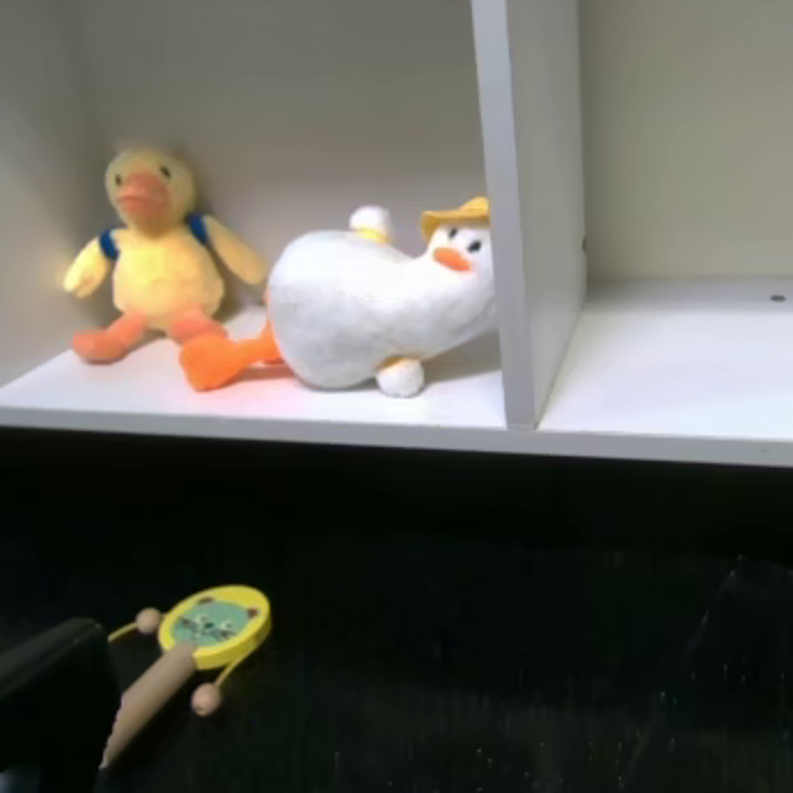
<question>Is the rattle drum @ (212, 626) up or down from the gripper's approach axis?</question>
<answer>down</answer>
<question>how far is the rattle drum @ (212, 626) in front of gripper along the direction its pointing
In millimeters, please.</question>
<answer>roughly 177 millimeters</answer>
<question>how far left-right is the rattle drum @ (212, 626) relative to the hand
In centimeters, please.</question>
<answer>12.2 centimeters left</answer>
